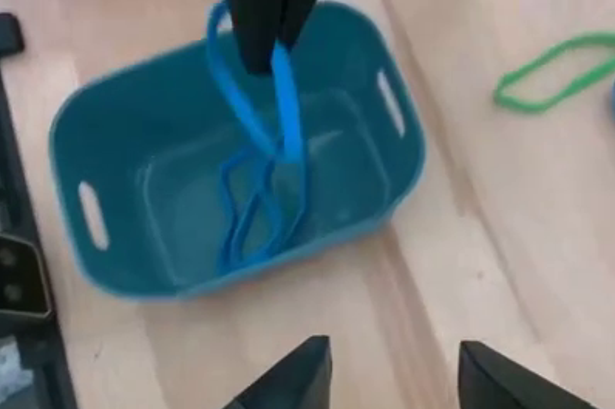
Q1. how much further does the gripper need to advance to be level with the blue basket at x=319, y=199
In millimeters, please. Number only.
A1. 167

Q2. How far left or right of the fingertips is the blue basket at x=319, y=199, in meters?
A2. left: 0.027

